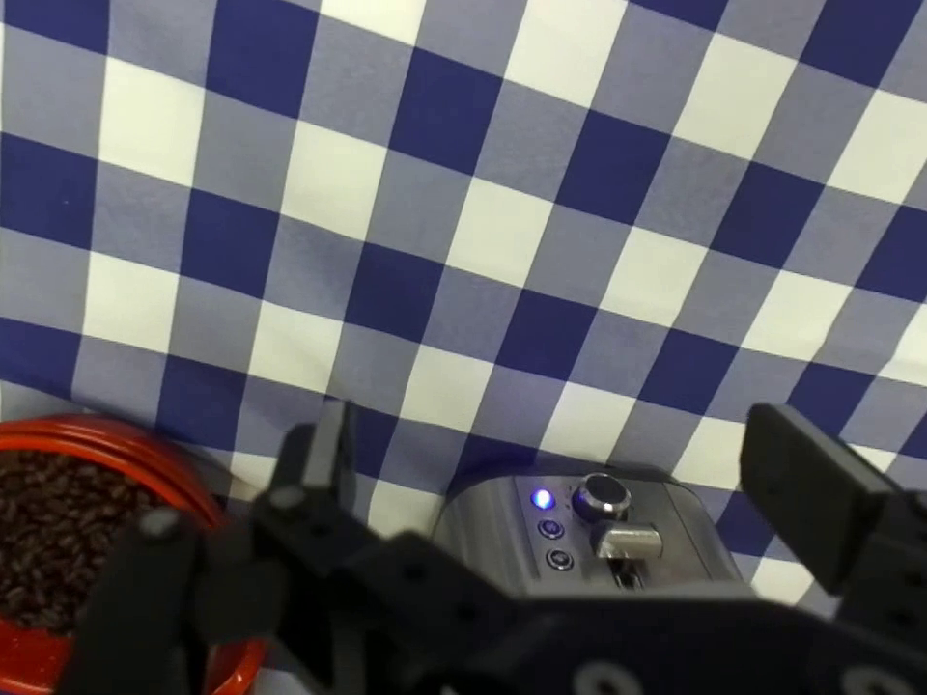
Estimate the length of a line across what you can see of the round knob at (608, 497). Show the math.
Actual span: about 2.7 cm
Edge pixels: (573, 497), (630, 497)
Span in pixels = 630 - 573 = 57 px
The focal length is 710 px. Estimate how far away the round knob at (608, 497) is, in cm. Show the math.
Distance from the camera = focal length * actual span / span in pixels = 710 * 2.7 / 57 = 33.6 cm
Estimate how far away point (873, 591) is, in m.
0.09
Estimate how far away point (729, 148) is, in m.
0.32
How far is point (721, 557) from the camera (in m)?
0.33
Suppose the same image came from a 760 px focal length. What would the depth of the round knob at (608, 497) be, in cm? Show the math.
Distance from the camera = focal length * actual span / span in pixels = 760 * 2.7 / 57 = 36.0 cm
